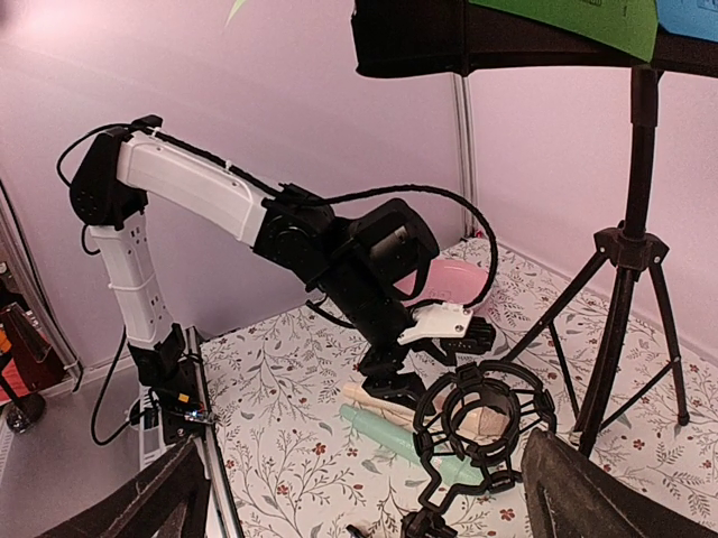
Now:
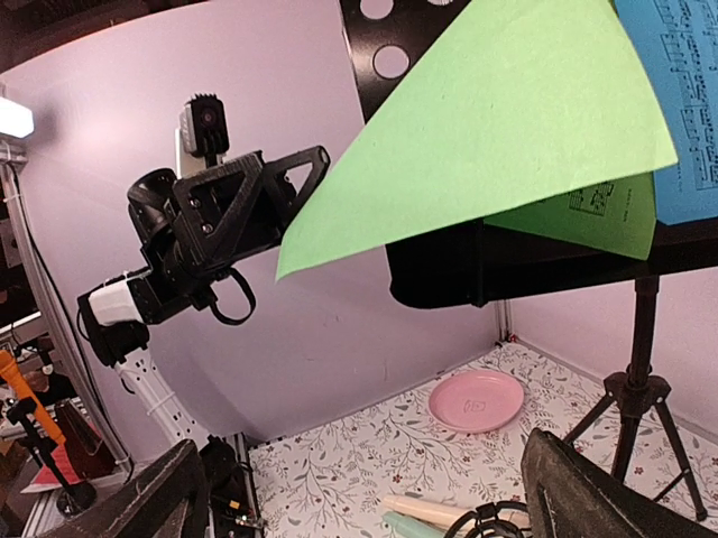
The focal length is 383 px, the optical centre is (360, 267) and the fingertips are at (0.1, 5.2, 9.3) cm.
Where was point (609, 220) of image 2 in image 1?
[607, 11]
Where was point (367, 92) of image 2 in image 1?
out of view
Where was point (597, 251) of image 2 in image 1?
[595, 46]
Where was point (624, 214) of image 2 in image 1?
[623, 8]
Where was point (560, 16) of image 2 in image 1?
out of view
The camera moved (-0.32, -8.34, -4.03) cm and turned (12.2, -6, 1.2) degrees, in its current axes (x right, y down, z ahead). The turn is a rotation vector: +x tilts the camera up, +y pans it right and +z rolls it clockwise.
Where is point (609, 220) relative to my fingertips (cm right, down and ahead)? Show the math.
In image 1: (607, 11)
Lens distortion: too large to triangulate
Depth by eye ≈ 20.2 cm
Right of the camera ≈ 15.5 cm
Down from the camera ≈ -2.9 cm
From the fingertips = (right, down, depth) − fingertips = (15.5, -2.9, 20.2) − (0.1, 5.2, 9.3) = (15.4, -8.1, 10.9) cm
Between the fingers? no
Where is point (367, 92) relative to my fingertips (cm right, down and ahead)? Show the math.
In image 1: out of view, so can't triangulate
Depth by eye ≈ 22.9 cm
Right of the camera ≈ 0.4 cm
Down from the camera ≈ -11.3 cm
From the fingertips = (right, down, depth) − fingertips = (0.4, -11.3, 22.9) − (0.1, 5.2, 9.3) = (0.3, -16.5, 13.6) cm
Between the fingers? no
